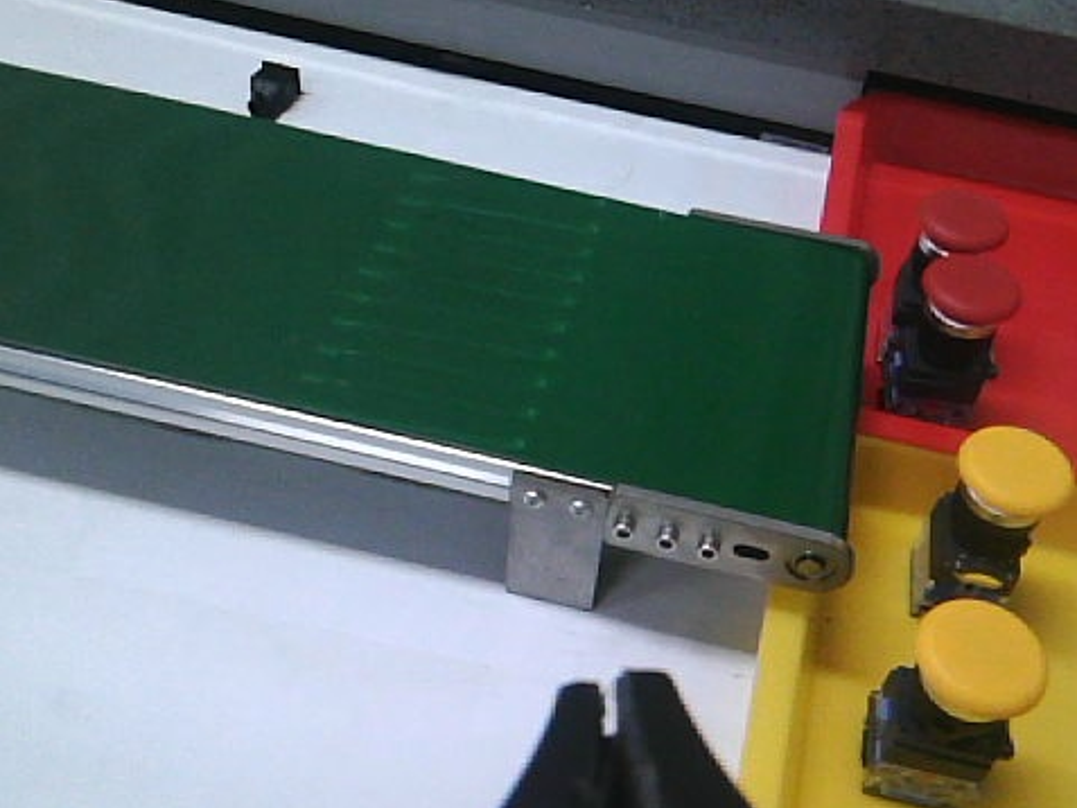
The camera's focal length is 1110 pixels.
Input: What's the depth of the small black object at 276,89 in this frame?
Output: 59.2 cm
